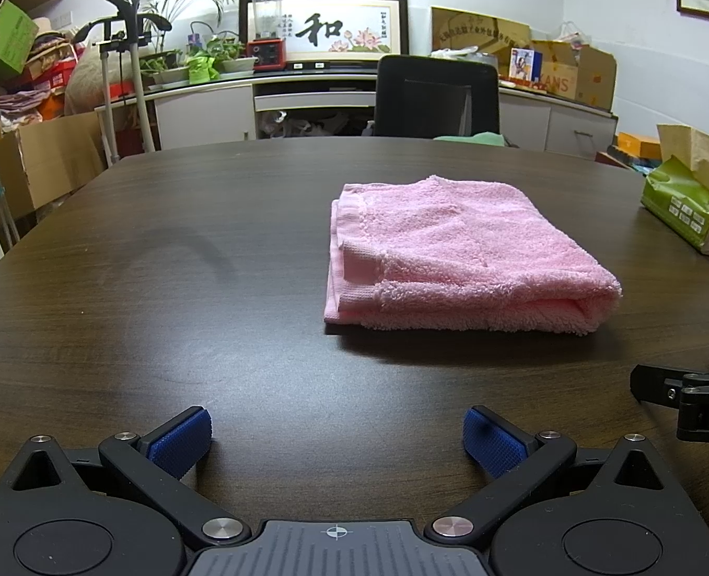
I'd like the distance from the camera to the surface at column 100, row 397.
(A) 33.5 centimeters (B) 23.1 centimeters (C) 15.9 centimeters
(C)
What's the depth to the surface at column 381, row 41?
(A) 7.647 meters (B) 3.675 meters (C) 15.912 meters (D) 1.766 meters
(D)
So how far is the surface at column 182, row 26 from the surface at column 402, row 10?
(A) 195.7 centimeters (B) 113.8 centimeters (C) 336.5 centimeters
(B)
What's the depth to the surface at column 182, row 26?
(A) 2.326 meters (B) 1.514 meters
(B)
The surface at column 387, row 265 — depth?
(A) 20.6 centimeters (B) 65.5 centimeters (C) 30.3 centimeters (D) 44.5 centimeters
(A)
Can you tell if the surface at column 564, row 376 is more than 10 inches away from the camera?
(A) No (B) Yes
(A)
